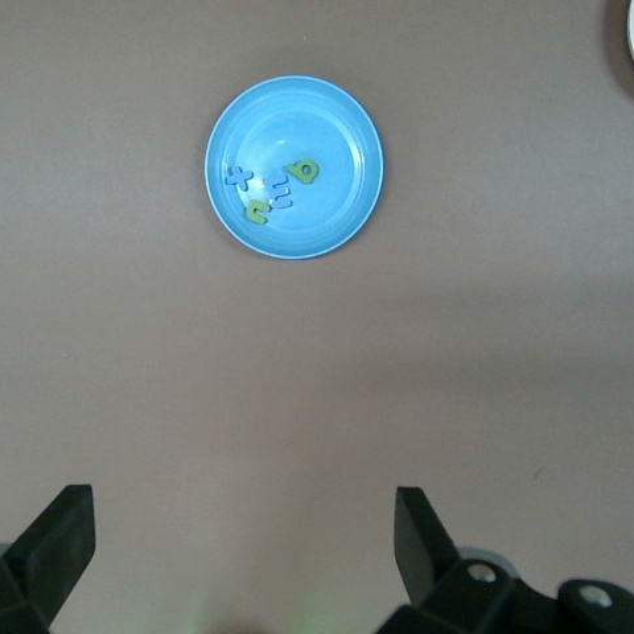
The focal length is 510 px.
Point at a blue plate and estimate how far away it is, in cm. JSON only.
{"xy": [293, 161], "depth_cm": 58.8}
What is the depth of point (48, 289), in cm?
62.7
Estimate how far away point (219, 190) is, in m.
0.589
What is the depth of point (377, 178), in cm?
57.4
